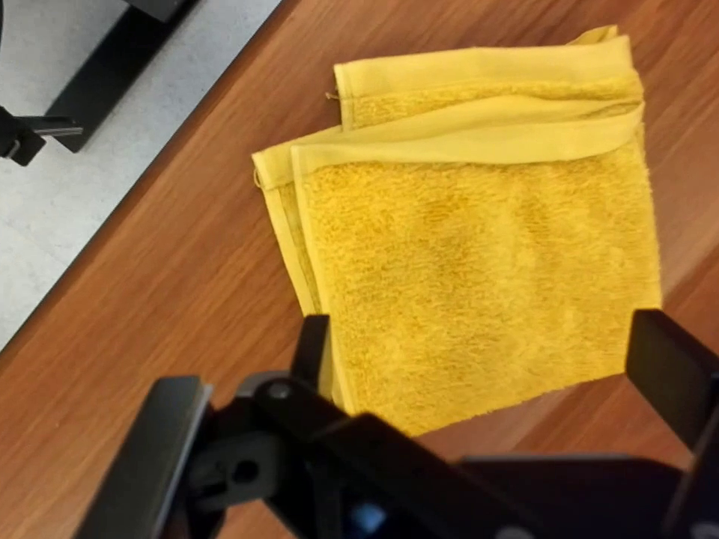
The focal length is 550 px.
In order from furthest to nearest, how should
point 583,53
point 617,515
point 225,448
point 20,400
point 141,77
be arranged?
point 141,77
point 20,400
point 583,53
point 225,448
point 617,515

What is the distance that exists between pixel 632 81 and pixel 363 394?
0.650 ft

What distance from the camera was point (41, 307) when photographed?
27.5cm

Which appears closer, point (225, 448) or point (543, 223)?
point (225, 448)

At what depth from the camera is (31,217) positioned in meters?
0.995

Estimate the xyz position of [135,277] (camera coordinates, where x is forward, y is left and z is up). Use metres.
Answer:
(0.271, 0.107, -0.004)

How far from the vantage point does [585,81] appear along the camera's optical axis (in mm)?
239

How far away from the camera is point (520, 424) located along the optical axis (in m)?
0.315

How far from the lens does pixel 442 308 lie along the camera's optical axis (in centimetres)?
27.8

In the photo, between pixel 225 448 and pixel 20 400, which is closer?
pixel 225 448

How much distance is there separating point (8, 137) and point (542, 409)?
0.388m

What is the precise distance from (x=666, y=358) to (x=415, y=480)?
9.1 cm

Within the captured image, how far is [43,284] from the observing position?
1.031m

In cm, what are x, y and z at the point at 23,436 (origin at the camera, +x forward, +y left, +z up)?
(28.8, 17.0, -8.5)

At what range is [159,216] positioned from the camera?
0.868 ft

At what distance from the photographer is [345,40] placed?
250 mm

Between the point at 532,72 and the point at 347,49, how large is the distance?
0.273 ft

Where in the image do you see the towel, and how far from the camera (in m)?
[492,239], 0.269 m
